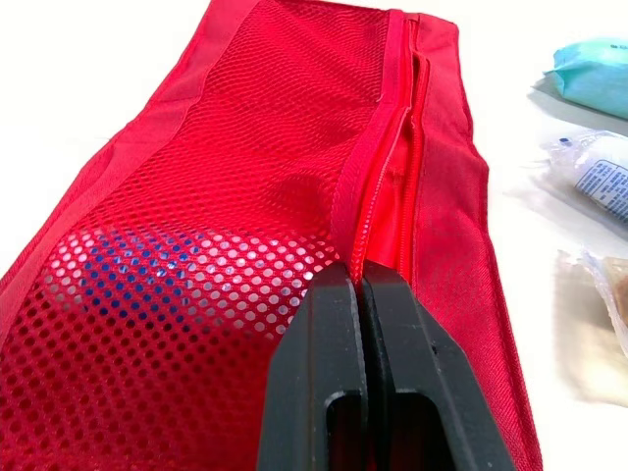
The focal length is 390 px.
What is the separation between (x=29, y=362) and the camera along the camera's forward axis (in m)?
0.094

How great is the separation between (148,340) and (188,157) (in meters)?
0.080

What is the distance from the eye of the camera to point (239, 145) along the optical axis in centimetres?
15.9

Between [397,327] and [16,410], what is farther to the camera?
[16,410]

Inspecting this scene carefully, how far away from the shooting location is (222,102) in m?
0.181

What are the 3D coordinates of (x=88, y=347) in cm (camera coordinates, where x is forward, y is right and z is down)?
(9.7, -5.8, 2.8)

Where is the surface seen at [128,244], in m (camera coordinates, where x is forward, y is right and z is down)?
(0.114, -0.056, 0.002)

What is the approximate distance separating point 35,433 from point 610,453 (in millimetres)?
155

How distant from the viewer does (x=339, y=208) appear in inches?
4.29

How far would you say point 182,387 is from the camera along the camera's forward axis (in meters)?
0.092

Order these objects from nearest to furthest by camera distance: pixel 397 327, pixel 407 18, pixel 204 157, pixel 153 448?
1. pixel 397 327
2. pixel 153 448
3. pixel 204 157
4. pixel 407 18

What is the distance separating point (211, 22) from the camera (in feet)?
0.774

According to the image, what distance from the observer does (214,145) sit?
15.9 centimetres

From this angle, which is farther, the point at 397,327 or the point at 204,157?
the point at 204,157

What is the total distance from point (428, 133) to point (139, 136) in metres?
0.129

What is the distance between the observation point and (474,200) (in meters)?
0.162

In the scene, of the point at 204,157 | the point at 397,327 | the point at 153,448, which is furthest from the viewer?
the point at 204,157

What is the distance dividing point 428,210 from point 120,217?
0.361 ft

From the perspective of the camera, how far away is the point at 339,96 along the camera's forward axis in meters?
0.184

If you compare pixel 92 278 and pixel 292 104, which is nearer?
pixel 92 278

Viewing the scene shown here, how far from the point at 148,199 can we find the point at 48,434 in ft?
0.241

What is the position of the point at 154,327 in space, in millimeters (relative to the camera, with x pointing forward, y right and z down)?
(100, -42, 24)

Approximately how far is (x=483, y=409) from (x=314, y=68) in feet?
0.607
